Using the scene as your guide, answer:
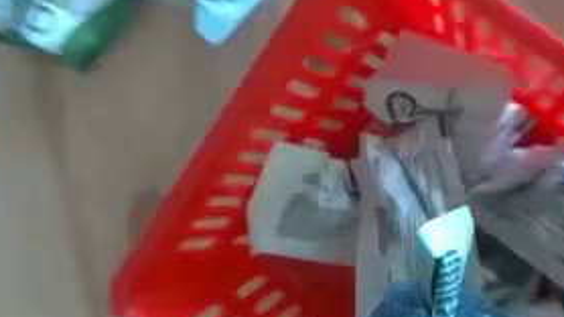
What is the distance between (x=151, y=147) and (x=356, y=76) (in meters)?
0.09

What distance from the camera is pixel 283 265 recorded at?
200 mm

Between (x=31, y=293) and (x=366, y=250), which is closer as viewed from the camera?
(x=366, y=250)

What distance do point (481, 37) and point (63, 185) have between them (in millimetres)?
158

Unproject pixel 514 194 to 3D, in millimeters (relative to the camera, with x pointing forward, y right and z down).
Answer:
(170, 62, 9)

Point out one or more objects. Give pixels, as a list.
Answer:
- packet [443, 248]

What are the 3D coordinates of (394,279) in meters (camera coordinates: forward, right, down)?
(0.162, 0.028, 0.030)

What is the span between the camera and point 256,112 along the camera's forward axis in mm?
160

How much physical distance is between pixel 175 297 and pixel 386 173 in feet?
0.21

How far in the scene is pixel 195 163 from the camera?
161mm

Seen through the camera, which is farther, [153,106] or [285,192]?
[153,106]

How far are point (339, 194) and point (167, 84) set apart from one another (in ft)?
0.26

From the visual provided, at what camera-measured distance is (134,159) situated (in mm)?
232

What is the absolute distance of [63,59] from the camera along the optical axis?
0.23 m

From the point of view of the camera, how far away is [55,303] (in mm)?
246

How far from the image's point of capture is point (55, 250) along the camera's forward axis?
0.24m

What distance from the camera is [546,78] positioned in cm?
14.2

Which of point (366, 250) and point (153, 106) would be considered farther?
point (153, 106)
